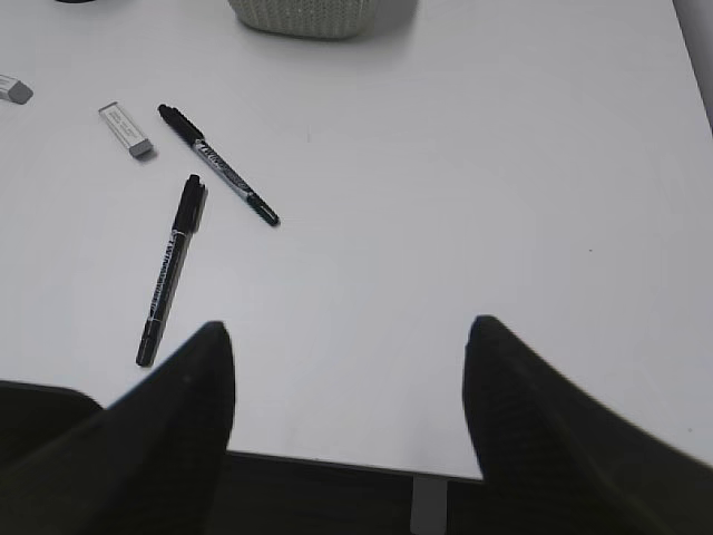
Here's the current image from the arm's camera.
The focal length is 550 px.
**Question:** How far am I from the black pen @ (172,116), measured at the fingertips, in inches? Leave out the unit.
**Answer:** 13.7

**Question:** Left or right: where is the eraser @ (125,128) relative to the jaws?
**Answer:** left

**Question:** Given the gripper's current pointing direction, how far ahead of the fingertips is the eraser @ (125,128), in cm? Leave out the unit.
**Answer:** 30.9

